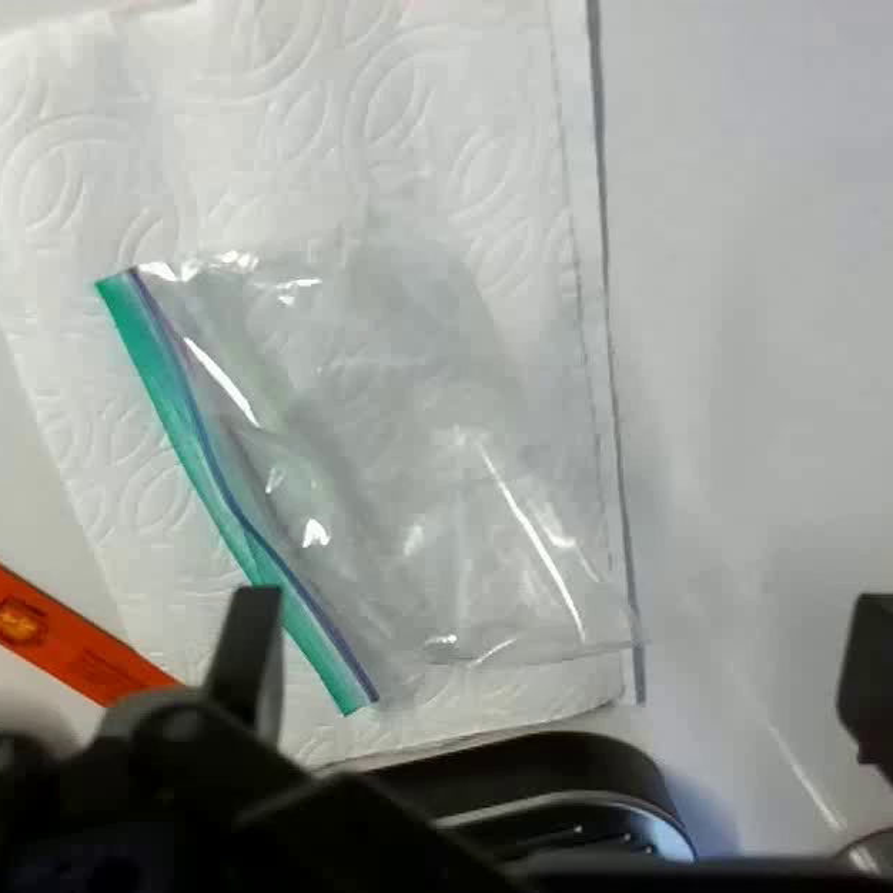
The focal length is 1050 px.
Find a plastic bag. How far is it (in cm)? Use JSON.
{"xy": [347, 408], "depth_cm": 34.3}
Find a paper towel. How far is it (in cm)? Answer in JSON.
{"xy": [163, 133], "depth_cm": 29.4}
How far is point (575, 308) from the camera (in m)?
0.337
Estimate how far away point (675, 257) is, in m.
0.332
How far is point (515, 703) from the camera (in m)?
0.416
